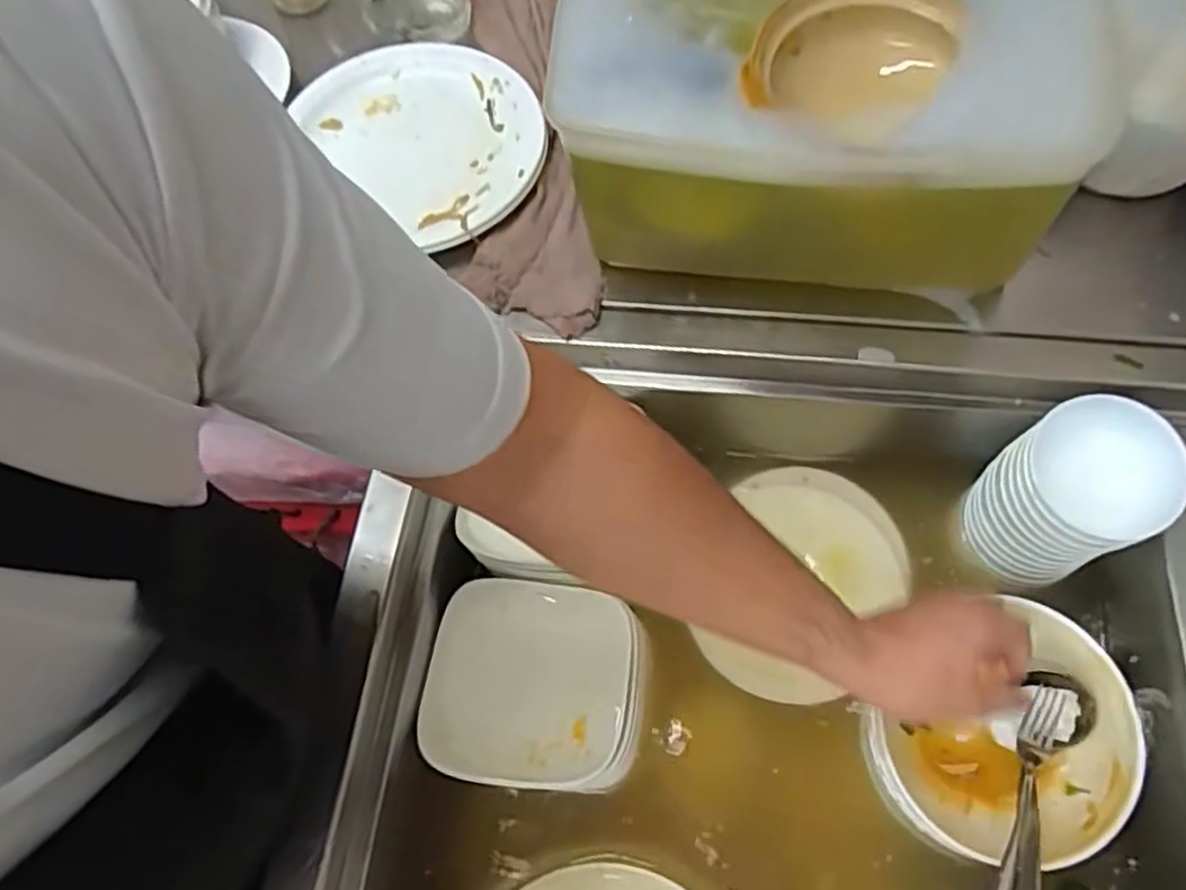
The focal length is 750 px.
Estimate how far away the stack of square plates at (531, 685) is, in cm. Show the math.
Edges: (423, 685), (646, 685)
Physical span ≈ 17.4 cm
Span in the image = 646 − 423 = 223 px
Distance = focal length × physical span ÷ span in the image = 750 × 17.4 ÷ 223 = 58.5 cm
